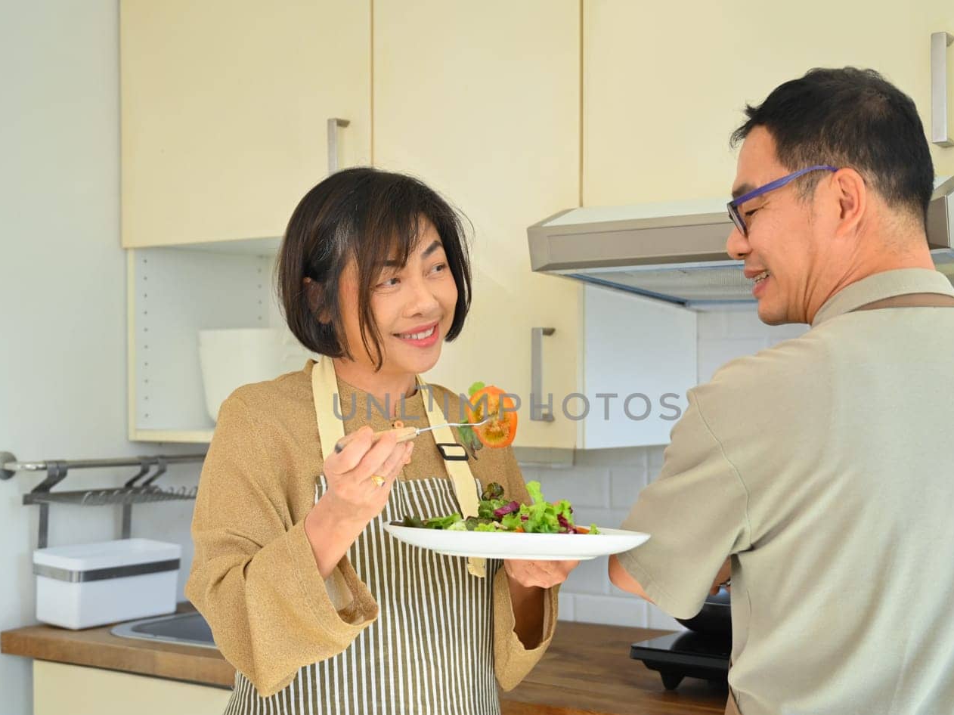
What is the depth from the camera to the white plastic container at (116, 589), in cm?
239.1
